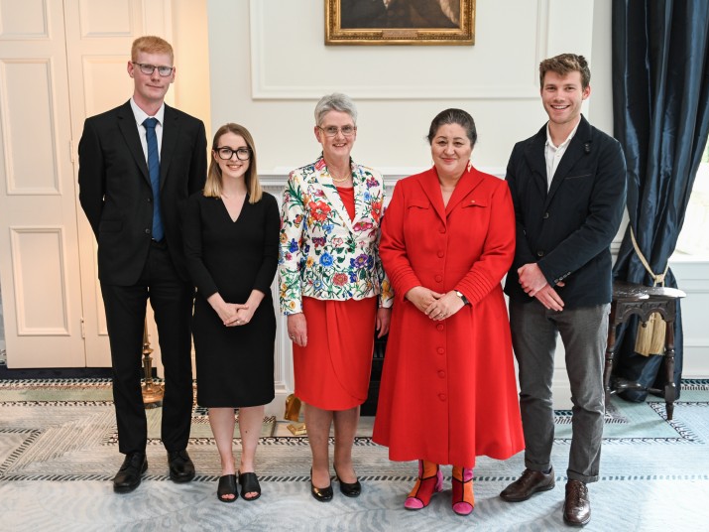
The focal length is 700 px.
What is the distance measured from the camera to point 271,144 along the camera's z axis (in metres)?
3.32

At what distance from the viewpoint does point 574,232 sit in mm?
2279

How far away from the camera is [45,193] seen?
13.0 feet

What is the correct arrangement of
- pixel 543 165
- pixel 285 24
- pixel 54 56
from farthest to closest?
pixel 54 56
pixel 285 24
pixel 543 165

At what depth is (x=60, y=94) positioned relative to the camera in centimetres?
388

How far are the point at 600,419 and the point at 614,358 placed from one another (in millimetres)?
1421

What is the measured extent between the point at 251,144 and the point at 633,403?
2.41 m

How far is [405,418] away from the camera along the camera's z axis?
2.43 metres

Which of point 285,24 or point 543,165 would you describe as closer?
point 543,165

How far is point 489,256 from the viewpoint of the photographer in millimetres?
2327

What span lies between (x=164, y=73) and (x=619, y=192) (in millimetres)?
1612

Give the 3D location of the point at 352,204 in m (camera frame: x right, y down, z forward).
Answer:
(-0.01, -0.21, 2.43)

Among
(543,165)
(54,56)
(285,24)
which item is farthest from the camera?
(54,56)

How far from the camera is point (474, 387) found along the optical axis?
238 cm

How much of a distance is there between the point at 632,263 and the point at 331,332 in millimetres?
1898

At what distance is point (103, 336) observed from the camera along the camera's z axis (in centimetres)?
412

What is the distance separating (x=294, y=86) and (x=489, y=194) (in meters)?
1.31

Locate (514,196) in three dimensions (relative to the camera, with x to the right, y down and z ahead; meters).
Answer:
(0.56, -0.25, 2.46)

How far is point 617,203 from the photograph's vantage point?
89.1 inches

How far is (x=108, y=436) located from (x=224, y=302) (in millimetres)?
1166

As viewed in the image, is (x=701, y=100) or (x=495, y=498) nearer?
(x=495, y=498)

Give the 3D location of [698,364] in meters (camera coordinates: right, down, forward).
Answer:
(1.93, 0.55, 3.92)
